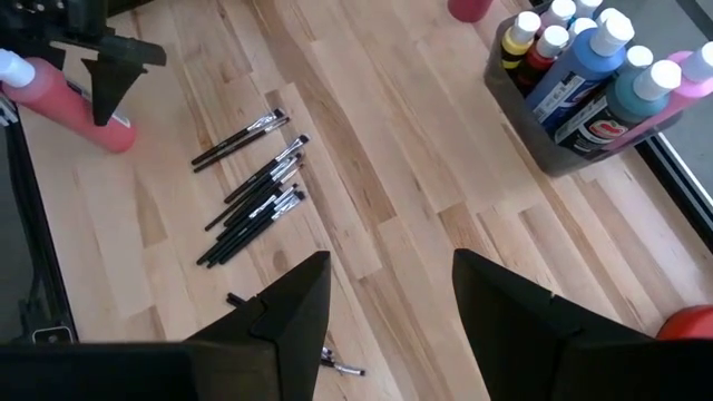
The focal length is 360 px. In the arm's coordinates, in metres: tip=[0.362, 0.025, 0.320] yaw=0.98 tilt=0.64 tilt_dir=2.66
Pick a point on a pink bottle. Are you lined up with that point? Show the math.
Pink bottle: at (36, 88)
Where the gripper would land if lowered straight down: (397, 294)
Offset right in the image ≈ -0.344 m
Offset up in the image ≈ 0.190 m
Image right, in the arm's axes = (cos(yaw), sin(yaw)) = (cos(0.98), sin(0.98)) = (0.557, 0.830)
Image up, in the arm's axes = (-sin(yaw), cos(yaw)) = (-0.830, 0.557)
Move = offset right × image right + offset up × image up = -0.344 × (0.557, 0.830) + 0.190 × (-0.830, 0.557) = (-0.349, -0.180) m
Target = tip + move = (0.362, 0.025) + (-0.349, -0.180) = (0.013, -0.155) m
Length of the move = √((-0.349)² + (-0.180)²) = 0.393 m
Lined up (within 0.02 m)? 0.393 ≥ 0.02, so no
